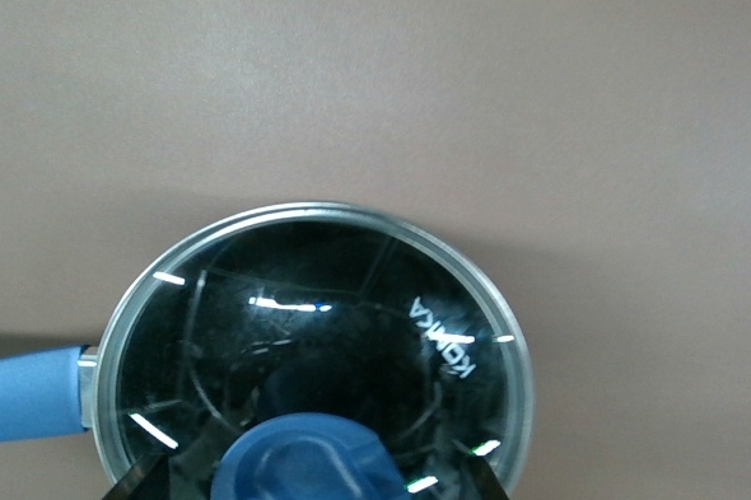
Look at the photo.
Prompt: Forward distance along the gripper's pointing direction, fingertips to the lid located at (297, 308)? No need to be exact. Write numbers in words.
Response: Five centimetres

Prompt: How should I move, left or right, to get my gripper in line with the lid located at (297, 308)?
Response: Left

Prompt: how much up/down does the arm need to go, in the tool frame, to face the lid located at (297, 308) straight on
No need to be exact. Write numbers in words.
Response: Five centimetres up

